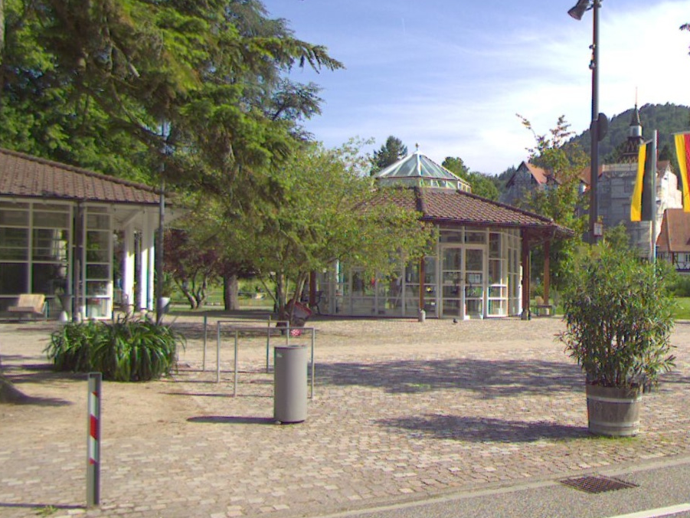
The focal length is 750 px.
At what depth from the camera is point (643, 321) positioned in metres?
7.20

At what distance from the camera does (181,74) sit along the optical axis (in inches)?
307

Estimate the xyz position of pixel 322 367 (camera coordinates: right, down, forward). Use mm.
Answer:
(-314, 1634, 11922)

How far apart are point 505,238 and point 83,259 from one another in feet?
48.7

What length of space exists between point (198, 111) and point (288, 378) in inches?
123

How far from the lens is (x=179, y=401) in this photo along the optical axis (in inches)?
359

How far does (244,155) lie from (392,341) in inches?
310

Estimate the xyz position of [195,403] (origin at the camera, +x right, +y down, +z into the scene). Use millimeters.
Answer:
(-1678, 1609, 9030)

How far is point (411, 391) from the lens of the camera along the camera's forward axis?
9.85m

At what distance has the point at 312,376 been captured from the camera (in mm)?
11083

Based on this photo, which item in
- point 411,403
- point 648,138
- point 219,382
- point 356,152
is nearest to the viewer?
point 411,403

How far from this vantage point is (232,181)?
28.1 feet

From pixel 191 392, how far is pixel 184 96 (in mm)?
3479

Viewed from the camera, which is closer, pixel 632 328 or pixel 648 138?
pixel 632 328

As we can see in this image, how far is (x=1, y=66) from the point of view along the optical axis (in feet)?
31.3

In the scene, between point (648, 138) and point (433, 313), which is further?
point (648, 138)

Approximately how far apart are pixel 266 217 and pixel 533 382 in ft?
14.4

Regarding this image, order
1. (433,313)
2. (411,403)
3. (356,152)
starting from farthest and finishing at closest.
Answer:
(433,313)
(356,152)
(411,403)

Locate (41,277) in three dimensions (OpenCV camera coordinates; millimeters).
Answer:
(-8545, 507, 23151)

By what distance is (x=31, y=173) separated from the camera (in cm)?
2245

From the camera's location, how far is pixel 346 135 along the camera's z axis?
17.6 meters

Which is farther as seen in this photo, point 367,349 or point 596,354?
point 367,349

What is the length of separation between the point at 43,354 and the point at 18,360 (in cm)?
37
